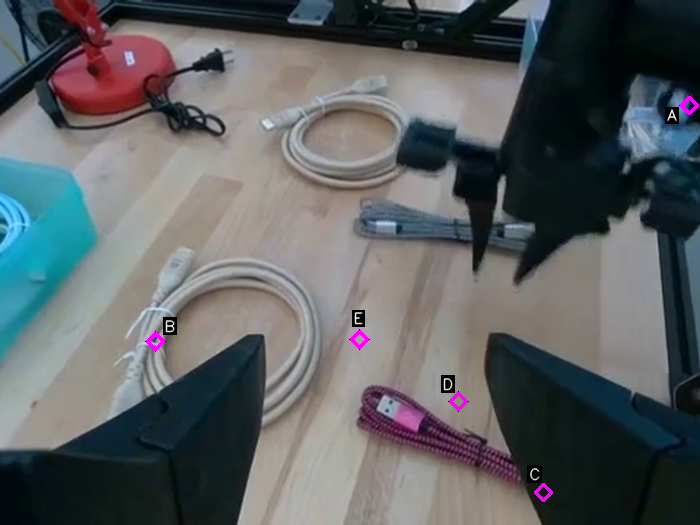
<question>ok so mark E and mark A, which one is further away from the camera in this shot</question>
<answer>mark E</answer>
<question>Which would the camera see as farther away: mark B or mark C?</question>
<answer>mark B</answer>
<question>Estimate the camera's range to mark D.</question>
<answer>around 0.324 metres</answer>
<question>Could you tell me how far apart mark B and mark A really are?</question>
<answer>around 0.347 metres</answer>
